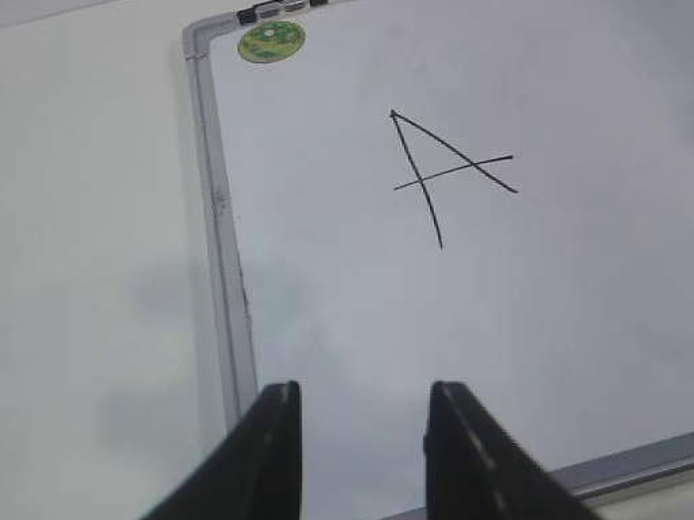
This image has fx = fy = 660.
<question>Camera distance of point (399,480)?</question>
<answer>32.5 centimeters</answer>
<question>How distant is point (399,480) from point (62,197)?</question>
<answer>31.0 centimeters</answer>
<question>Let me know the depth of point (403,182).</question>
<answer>44.7 centimeters</answer>
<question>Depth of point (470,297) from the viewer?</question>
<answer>38.6 centimeters</answer>
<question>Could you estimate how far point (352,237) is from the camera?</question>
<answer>42.2 centimeters</answer>
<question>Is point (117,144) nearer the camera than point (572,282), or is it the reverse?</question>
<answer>point (572,282)</answer>
